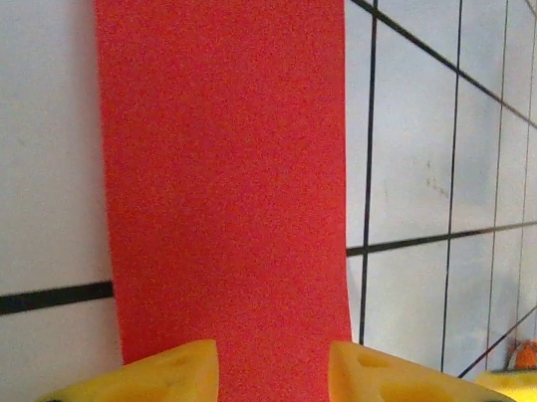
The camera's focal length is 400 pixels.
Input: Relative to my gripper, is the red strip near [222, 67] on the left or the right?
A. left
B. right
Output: A
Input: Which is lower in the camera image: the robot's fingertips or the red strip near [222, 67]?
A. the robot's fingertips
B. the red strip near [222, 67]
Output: A
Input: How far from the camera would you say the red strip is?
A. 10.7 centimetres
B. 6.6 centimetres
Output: A
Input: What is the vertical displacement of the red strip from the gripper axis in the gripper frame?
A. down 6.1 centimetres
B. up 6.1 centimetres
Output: B
